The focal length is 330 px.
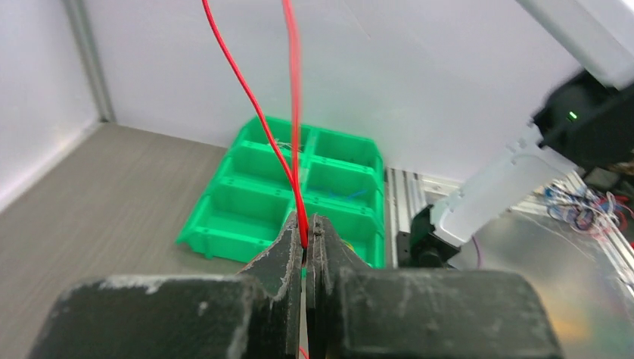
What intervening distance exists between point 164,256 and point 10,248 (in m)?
0.236

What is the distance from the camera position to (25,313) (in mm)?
454

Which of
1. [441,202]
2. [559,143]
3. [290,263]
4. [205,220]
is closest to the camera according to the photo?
[290,263]

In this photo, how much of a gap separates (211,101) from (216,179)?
0.236m

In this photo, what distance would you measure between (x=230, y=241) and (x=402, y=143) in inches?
18.81

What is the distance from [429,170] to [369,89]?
273 mm

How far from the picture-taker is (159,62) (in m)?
0.729

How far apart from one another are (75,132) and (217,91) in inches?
13.20

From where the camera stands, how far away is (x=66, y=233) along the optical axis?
0.555m

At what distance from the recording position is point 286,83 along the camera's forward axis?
730 millimetres

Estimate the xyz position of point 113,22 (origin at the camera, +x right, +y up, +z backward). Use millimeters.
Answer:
(-430, 331, -682)

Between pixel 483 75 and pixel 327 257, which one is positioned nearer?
pixel 327 257

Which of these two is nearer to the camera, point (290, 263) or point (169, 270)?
point (290, 263)

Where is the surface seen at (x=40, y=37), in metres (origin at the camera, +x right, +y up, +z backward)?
(-0.519, 0.266, -0.607)

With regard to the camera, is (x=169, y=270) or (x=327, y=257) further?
(x=169, y=270)

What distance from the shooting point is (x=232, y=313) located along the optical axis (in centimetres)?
3.1

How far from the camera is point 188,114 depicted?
810 millimetres

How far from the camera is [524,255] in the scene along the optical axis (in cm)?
69.7

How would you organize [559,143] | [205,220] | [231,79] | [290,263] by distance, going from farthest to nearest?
[231,79] > [205,220] > [559,143] > [290,263]

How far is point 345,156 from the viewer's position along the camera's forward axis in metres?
0.817

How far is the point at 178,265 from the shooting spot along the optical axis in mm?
549

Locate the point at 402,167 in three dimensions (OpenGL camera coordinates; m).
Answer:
(0.220, 0.030, -0.842)

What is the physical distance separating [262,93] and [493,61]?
0.489m
